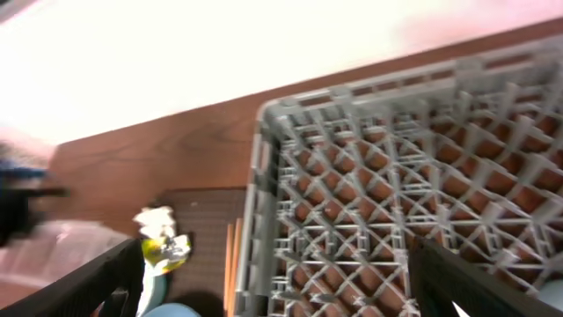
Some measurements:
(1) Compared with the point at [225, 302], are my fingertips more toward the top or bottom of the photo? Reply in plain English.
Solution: The fingertips are nearer the top of the photo than the point at [225, 302].
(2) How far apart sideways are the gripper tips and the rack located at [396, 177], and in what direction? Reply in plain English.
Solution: With respect to the gripper tips, the lateral displacement of the rack located at [396, 177] is 18.3 cm to the right.
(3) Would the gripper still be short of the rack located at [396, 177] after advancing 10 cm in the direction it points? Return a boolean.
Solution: true
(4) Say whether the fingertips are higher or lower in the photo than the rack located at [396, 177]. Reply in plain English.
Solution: In the photo, the fingertips appear lower than the rack located at [396, 177].
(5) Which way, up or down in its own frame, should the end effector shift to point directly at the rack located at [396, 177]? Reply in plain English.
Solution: In gripper coordinates, the vertical direction toward the rack located at [396, 177] is down.
